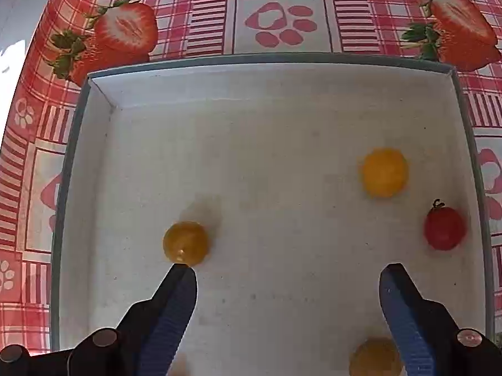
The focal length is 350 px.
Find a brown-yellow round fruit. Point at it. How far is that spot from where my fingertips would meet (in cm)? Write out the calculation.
Where the fingertips would meet: at (286, 269), depth ≈ 13.1 cm
Brown-yellow round fruit: at (186, 241), depth ≈ 15.4 cm
Forward = object depth - fingertip depth = 15.4 - 13.1 = 2.3 cm
Right of the fingertips ≈ -4.7 cm
Down from the fingertips ≈ -0.6 cm
Total distance = √(forward² + right² + down²) = √(2.3² + (-4.7)² + (-0.6)²) = 5.3 cm
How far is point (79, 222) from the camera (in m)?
0.159
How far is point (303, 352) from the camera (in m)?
0.153
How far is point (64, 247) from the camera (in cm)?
14.4
